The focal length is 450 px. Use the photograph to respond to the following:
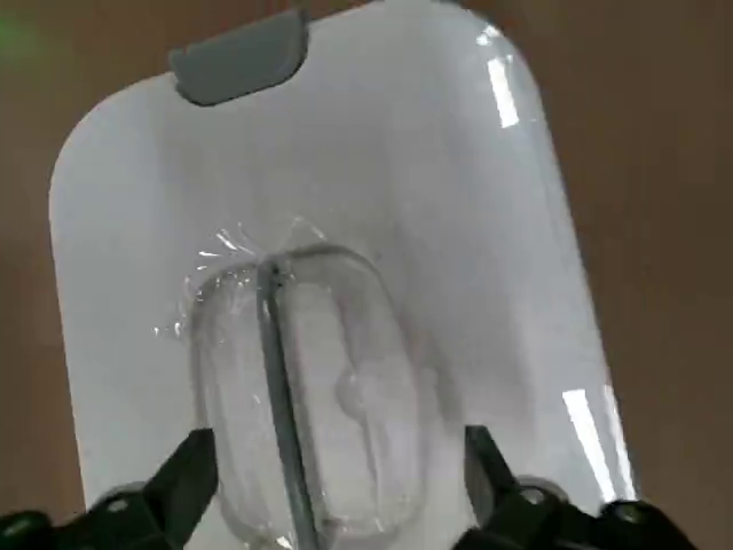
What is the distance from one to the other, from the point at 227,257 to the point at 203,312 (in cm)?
3.0

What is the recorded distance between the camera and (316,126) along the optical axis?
205 millimetres

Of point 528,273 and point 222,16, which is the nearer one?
point 528,273

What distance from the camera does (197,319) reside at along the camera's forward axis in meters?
0.220

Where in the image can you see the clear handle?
(300, 390)

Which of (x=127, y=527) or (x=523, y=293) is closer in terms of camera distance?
(x=127, y=527)

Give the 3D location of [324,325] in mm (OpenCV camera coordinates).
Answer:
(-20, 23, 207)

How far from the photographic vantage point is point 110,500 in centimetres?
10.0

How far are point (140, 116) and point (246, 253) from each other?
93mm

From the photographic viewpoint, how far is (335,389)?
0.671 feet

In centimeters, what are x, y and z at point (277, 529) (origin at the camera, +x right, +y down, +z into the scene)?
(-4.3, 11.9, 20.7)

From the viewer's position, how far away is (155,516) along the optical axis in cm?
10.5

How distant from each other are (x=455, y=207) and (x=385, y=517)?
141 mm

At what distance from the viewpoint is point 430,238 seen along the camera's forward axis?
0.197m

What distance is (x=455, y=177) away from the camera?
0.638 feet

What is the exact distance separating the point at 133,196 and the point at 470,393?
19.3 cm

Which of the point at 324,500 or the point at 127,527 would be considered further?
the point at 324,500

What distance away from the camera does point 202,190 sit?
8.78 inches
